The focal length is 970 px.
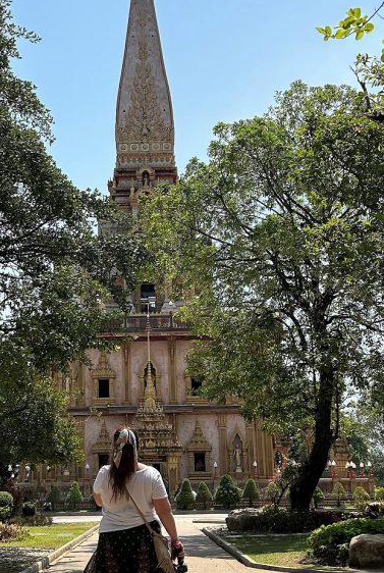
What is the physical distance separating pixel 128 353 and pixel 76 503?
13112mm

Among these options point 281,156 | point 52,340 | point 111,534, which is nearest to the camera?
point 111,534

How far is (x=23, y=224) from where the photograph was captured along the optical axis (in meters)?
18.2

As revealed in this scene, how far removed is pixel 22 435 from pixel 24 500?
564cm

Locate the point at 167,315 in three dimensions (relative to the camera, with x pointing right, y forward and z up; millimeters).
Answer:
(-1640, 65009, -1911)

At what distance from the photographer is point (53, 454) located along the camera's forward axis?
131 feet

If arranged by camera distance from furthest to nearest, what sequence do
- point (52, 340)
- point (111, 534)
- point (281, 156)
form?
point (281, 156)
point (52, 340)
point (111, 534)

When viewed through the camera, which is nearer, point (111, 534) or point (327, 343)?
point (111, 534)

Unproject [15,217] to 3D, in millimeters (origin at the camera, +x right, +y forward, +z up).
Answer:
(-3306, 18027, 1284)

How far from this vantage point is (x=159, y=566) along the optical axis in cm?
727

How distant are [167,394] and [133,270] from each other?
145 ft

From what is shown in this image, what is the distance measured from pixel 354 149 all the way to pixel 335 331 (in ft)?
14.2

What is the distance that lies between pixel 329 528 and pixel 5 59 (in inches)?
417

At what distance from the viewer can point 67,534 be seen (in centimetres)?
2750

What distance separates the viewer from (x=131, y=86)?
3084 inches

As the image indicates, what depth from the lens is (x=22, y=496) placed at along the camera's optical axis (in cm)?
4166

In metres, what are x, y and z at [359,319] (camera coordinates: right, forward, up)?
(3.58, 21.23, -0.69)

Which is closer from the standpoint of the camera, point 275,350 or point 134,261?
point 134,261

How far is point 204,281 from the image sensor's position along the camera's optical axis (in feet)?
78.0

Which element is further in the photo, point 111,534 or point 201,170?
point 201,170

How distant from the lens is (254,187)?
22.8 metres

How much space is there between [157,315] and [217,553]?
44221 mm

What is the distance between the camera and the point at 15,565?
16.0 meters
